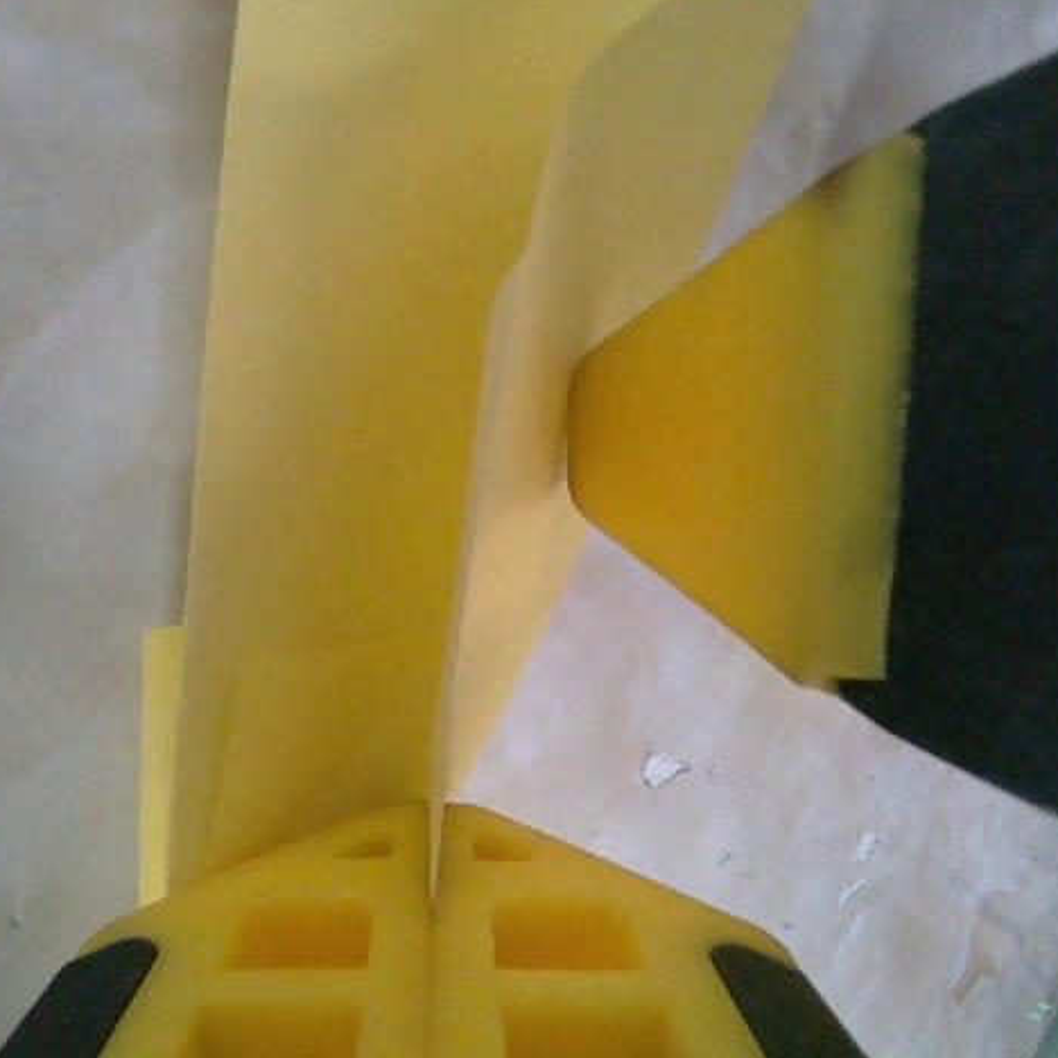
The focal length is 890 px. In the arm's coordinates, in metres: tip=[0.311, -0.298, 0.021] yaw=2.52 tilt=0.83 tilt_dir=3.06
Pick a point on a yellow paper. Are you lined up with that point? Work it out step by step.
Yellow paper: pixel (374, 500)
Where the gripper would land if lowered vertically: (395, 831)
Error right in the image ≈ -0.006 m
Error up in the image ≈ 0.036 m
Image right, in the arm's axes = (cos(yaw), sin(yaw)) = (cos(2.52), sin(2.52)) = (-0.813, 0.582)
Image up, in the arm's axes = (-sin(yaw), cos(yaw)) = (-0.582, -0.813)
Move = error right × image right + error up × image up = -0.006 × (-0.813, 0.582) + 0.036 × (-0.582, -0.813) = (-0.016, -0.033) m
Goal = tip + move = (0.311, -0.298) + (-0.016, -0.033) = (0.295, -0.331) m
Distance to move = √((-0.016)² + (-0.033)²) = 0.037 m
Lined up (within 0.02 m)? 0.037 ≥ 0.02, so no
